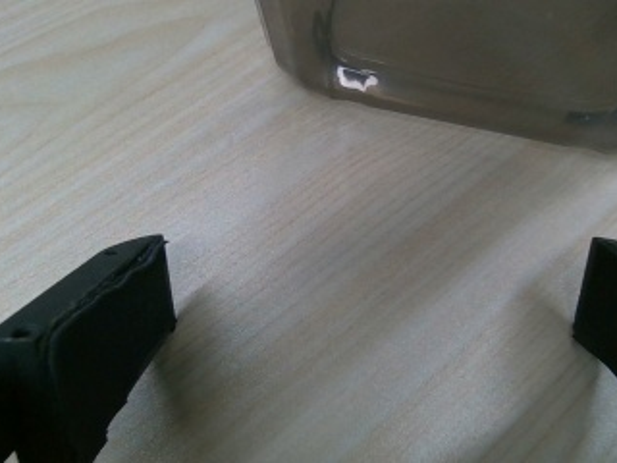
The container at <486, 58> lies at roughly 134 millimeters from the camera.
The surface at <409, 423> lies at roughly 90 millimeters from the camera.
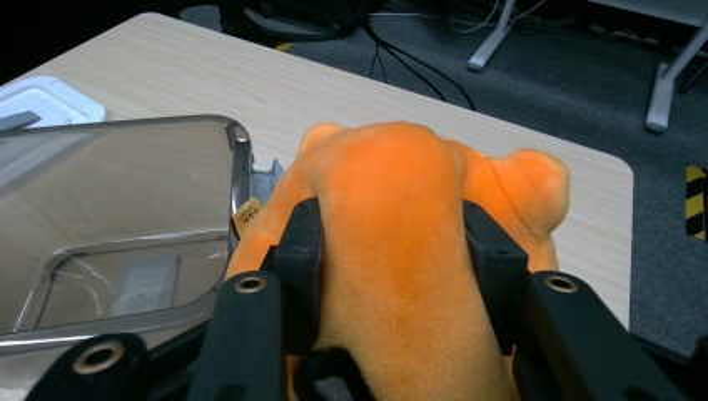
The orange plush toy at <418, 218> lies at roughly 82 millimeters from the camera.
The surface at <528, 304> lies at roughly 70 millimeters from the camera.
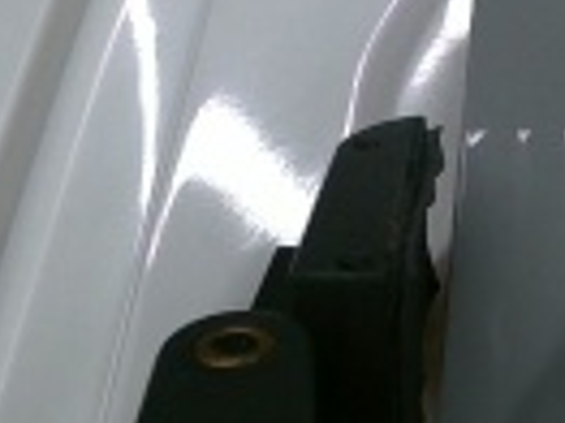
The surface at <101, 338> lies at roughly 164 millimeters from the camera.
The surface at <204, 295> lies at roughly 166 millimeters from the camera.
